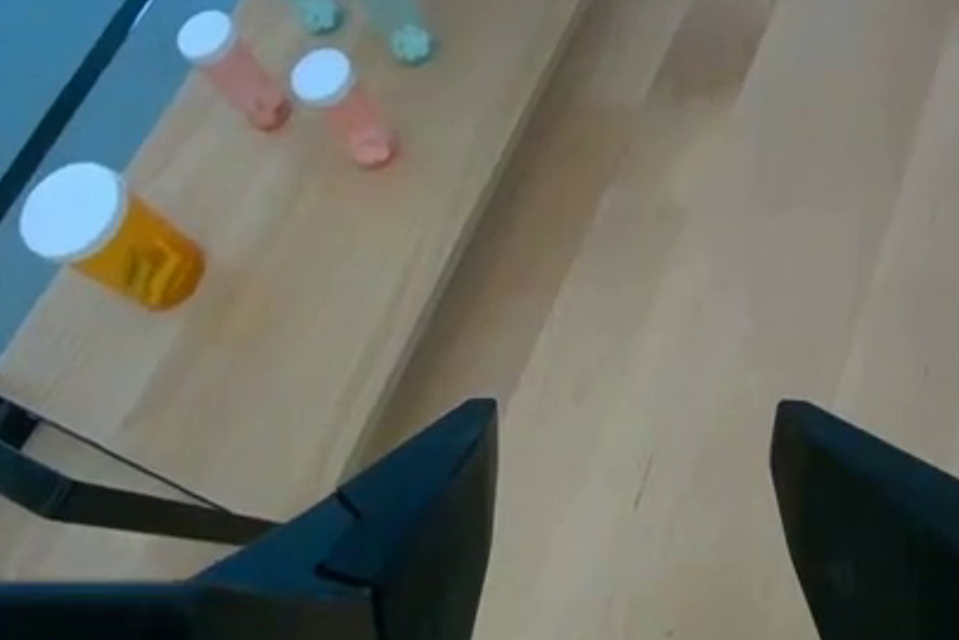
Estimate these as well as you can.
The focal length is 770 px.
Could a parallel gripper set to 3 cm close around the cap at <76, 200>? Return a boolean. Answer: False
